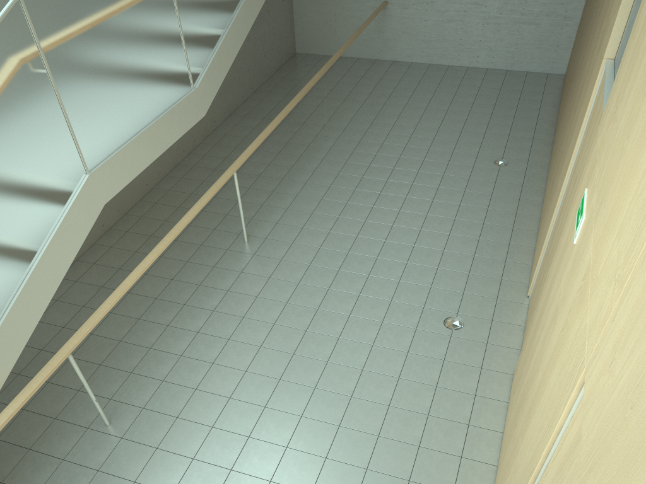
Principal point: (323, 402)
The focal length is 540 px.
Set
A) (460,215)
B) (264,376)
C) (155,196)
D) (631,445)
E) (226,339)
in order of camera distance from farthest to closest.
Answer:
1. (155,196)
2. (460,215)
3. (226,339)
4. (264,376)
5. (631,445)

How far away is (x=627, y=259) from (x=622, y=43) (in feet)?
9.11

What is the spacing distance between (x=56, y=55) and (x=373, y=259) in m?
3.30

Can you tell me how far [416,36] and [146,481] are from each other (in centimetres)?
888

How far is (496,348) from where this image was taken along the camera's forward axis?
187 inches

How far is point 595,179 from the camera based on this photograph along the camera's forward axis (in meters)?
2.65

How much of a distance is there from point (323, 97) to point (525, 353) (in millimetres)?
6493

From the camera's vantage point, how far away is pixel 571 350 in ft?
7.11

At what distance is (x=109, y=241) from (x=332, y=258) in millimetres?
2569

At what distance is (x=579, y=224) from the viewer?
276 cm

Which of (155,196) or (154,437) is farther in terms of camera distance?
(155,196)

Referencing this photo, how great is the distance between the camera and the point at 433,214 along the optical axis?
20.3ft

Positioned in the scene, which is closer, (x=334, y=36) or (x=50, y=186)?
(x=50, y=186)

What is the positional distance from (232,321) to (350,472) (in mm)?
2030

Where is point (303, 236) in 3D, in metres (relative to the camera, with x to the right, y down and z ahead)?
(-0.22, -1.87, 6.01)

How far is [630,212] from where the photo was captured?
5.65ft

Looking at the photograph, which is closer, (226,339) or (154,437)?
(154,437)

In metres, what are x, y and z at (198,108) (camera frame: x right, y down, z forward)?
(-1.09, -2.58, 4.70)

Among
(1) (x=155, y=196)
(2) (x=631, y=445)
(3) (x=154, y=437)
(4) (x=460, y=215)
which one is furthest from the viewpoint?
(1) (x=155, y=196)

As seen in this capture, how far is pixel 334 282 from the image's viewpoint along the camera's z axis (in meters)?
5.45

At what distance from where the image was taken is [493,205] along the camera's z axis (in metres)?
6.26

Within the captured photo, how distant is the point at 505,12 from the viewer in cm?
838

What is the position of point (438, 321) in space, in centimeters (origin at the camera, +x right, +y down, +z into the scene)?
(108, -75, 502)
